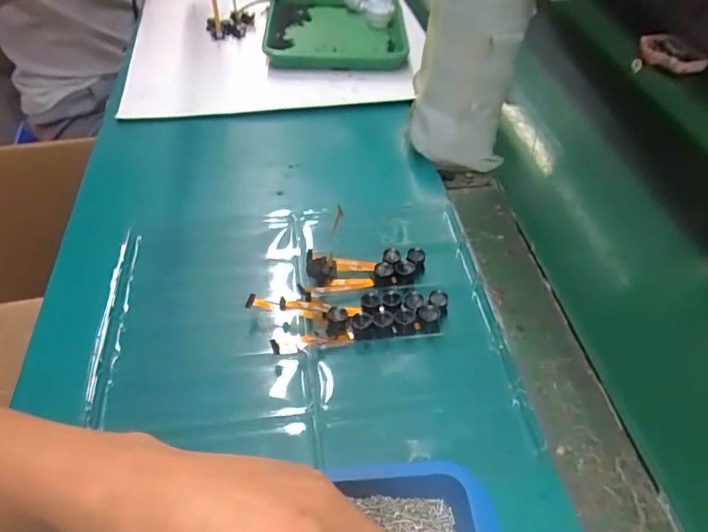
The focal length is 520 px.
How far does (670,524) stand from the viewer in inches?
10.66

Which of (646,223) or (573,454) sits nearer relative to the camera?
(573,454)

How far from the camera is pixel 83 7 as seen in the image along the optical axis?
30.94 inches

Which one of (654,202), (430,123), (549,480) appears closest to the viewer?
(549,480)

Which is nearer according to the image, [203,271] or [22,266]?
[203,271]

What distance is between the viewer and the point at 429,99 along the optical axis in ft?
1.530

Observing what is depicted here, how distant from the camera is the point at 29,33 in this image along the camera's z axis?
0.749 m

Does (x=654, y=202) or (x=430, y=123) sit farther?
(x=654, y=202)

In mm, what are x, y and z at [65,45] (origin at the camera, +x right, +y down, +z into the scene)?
(-410, -313, 747)

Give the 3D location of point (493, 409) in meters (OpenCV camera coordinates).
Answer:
(0.083, 0.085, 0.307)

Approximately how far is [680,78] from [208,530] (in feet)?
2.403

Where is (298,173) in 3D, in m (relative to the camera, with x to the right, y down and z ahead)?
(-0.049, -0.082, 0.462)

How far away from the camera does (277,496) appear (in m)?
0.193

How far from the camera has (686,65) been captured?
2.092 ft

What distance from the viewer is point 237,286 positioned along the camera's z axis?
1.221 feet

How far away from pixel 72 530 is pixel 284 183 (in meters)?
0.311

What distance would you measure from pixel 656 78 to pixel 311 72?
43.1cm

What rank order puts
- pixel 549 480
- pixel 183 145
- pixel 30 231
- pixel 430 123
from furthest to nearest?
pixel 30 231, pixel 183 145, pixel 430 123, pixel 549 480

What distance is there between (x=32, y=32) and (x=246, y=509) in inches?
32.04

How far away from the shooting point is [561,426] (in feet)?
1.008

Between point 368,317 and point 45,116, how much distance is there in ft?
2.436

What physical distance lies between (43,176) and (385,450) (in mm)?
984

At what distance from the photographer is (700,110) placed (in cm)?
67.8
